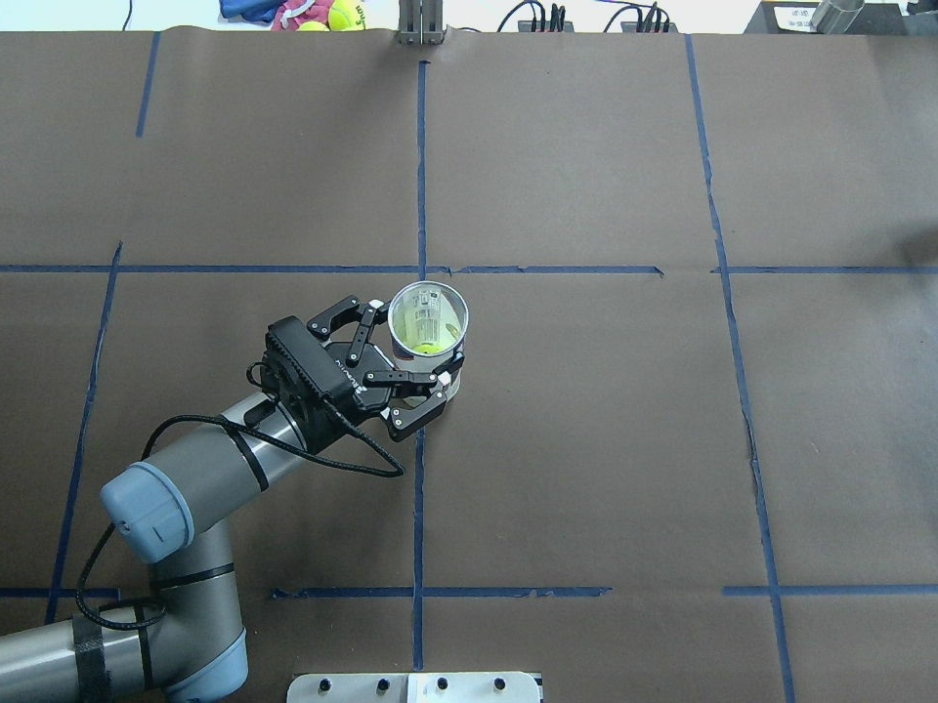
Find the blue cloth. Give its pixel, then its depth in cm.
(255, 13), 117.7 cm
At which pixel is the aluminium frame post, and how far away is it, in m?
(420, 21), 0.992 m
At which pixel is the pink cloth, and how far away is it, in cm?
(293, 14), 115.8 cm
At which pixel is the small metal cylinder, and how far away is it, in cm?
(833, 16), 107.2 cm
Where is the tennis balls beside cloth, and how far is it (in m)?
(343, 15), 1.113 m
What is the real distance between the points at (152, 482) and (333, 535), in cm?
29.5
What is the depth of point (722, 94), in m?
1.00
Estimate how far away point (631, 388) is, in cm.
84.5
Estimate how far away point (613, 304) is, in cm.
88.2
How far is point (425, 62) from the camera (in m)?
1.01
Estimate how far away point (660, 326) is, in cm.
87.1
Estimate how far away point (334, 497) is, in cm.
79.3
